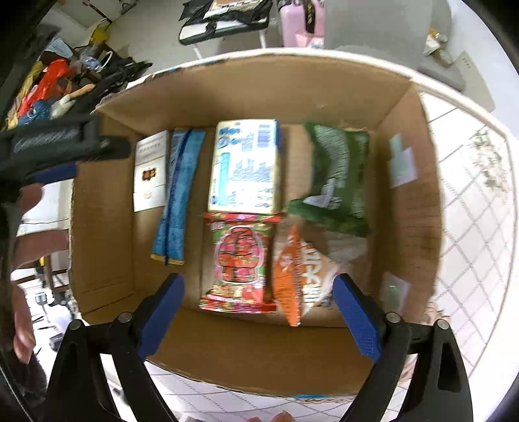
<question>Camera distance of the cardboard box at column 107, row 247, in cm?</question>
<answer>21.3 centimeters</answer>
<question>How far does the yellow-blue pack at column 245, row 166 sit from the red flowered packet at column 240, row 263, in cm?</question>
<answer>10.0 centimeters</answer>
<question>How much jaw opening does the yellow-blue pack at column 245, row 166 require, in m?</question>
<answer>0.068 meters</answer>
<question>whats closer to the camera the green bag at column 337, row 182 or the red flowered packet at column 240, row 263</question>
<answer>the green bag</answer>
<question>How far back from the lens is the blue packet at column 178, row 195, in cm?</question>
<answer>22.6 centimeters</answer>
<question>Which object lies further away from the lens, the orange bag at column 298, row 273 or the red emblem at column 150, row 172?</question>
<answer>the red emblem</answer>
